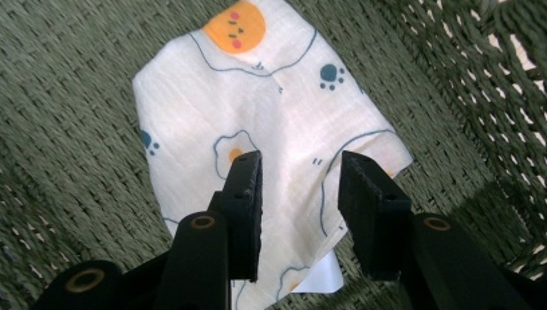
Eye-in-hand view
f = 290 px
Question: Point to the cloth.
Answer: [274, 110]

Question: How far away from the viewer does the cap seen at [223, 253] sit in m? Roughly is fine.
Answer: No cap in view, so I can't say.

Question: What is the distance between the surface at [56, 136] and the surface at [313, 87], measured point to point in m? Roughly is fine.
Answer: Roughly 0.17 m in a straight line.

